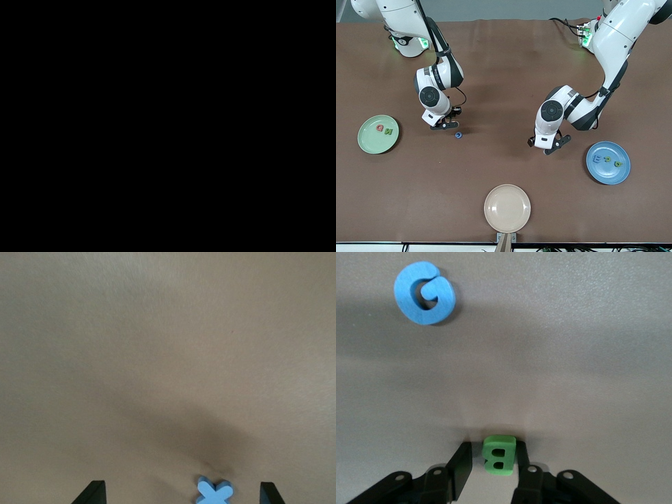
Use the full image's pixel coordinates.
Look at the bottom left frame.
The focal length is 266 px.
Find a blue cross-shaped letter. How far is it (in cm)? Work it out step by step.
Position in the image: (214, 497)
Opposite edges: (200, 495), (229, 498)
Size in pixels = √((229 − 200)² + (498 − 495)²) = 29 px
Actual size ≈ 2.0 cm
Depth = focal length × actual size / size in pixels = 266 × 2.0 / 29 = 18.3 cm
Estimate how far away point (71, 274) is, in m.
0.168
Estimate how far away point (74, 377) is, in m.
0.179
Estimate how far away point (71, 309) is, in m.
0.172
